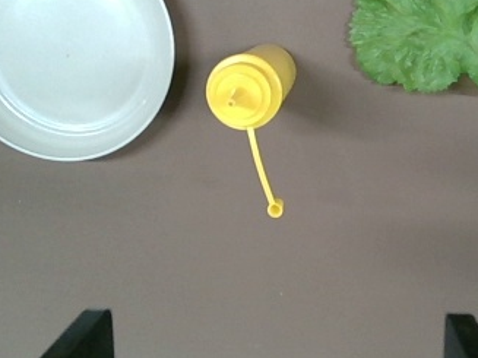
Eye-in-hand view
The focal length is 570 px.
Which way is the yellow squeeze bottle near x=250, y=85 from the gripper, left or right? left
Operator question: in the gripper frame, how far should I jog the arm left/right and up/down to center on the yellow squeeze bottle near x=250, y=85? left by 1.2 in, up by 2.4 in
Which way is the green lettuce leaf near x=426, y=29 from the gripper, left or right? right
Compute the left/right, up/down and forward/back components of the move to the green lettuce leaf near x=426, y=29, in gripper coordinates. right by 3.9 in, up by 3.9 in, forward by 12.3 in
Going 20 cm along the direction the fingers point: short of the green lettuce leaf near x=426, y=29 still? yes
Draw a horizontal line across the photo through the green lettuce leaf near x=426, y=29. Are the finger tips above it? no
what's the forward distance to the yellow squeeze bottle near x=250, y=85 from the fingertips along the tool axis 7.2 in
